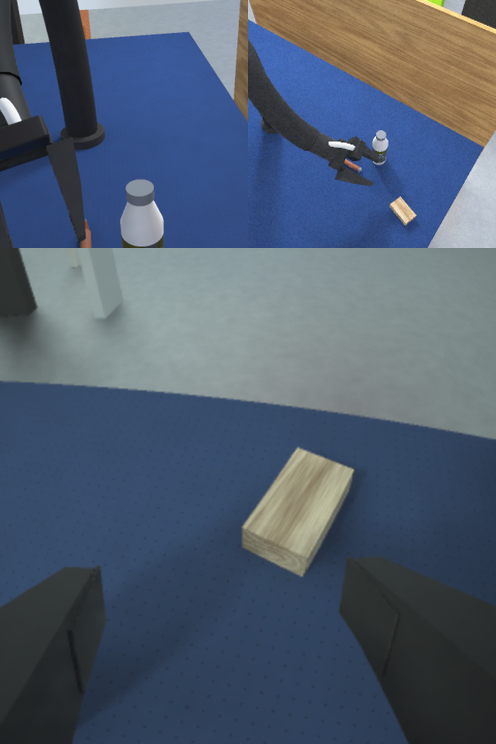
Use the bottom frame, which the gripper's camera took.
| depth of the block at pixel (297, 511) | 23.5 centimetres. |
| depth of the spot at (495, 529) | 24.9 centimetres. |
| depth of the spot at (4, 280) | 176.2 centimetres. |
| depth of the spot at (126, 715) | 17.8 centimetres. |
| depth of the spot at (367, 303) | 186.1 centimetres. |
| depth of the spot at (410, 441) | 30.3 centimetres. |
